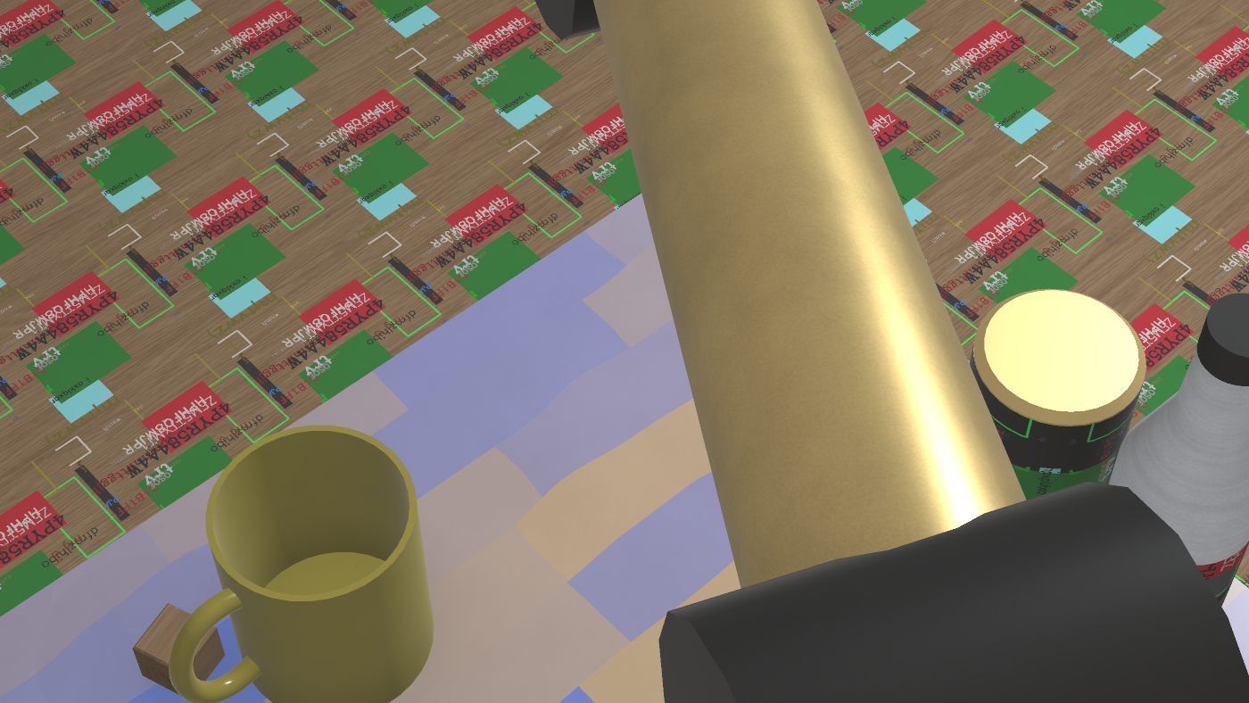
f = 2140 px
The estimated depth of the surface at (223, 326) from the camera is 207.8 centimetres.
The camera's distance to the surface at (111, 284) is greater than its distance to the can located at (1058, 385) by 120.1 centimetres.
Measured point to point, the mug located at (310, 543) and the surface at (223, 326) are 113.7 centimetres apart.
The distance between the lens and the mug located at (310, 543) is 97.3 centimetres.
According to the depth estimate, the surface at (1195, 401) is 79.9 centimetres from the camera.
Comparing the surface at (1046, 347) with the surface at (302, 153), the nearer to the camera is the surface at (1046, 347).
